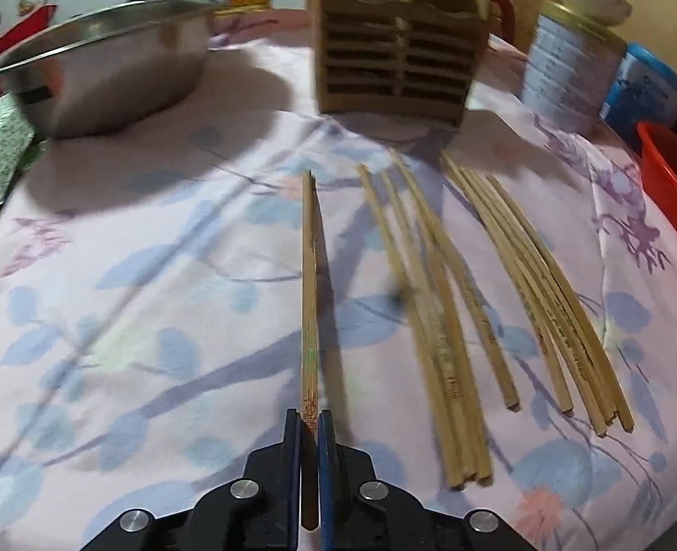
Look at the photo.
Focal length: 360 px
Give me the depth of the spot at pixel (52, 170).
I'd estimate 23.7 centimetres.

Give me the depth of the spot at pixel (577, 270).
I'd estimate 21.5 centimetres.

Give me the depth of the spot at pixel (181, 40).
I'd estimate 24.4 centimetres.

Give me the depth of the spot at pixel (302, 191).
I'd estimate 23.0 centimetres.

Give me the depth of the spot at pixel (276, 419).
I'd estimate 14.0 centimetres.

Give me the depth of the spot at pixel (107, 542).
I'd estimate 4.3 centimetres.

